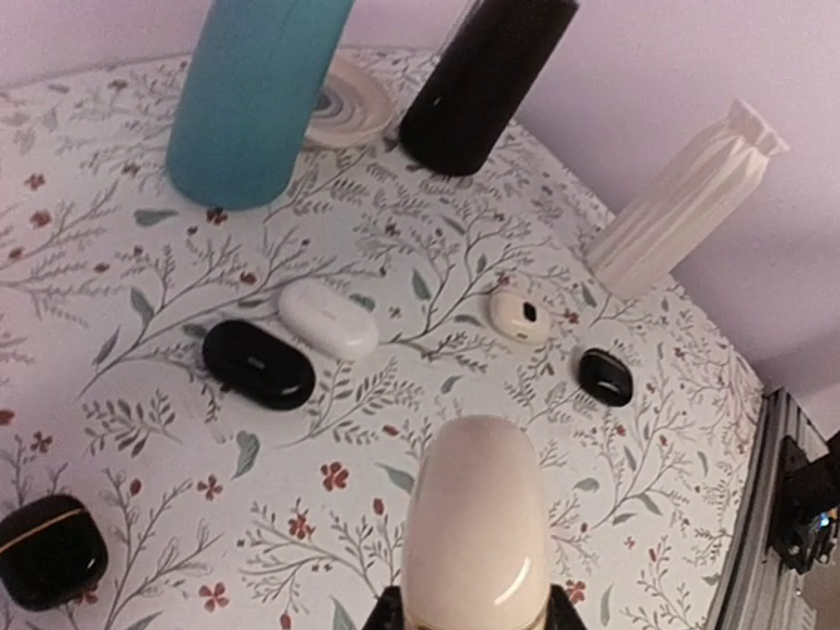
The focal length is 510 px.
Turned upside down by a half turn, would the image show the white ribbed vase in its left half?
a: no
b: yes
b: yes
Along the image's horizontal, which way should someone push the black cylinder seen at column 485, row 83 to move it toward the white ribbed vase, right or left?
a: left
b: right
b: right
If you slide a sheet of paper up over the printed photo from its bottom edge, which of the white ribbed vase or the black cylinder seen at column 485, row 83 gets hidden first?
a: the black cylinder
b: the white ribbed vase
b: the white ribbed vase
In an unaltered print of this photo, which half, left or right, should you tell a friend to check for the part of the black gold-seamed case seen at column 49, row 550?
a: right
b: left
b: left
